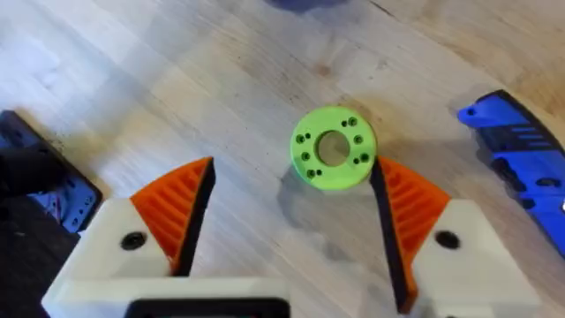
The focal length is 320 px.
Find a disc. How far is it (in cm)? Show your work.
Position in the image: (334, 159)
Endpoints: (290, 147), (376, 147)
Size in the image = 376 − 290 = 86 px
Real size ≈ 8.8 cm
Depth = focal length × real size ÷ size in the image = 320 × 8.8 ÷ 86 = 32.7 cm
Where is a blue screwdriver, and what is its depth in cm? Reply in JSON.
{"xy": [522, 159], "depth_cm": 28.1}
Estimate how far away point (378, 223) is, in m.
0.345
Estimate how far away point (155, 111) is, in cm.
41.0
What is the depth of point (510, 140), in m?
0.284
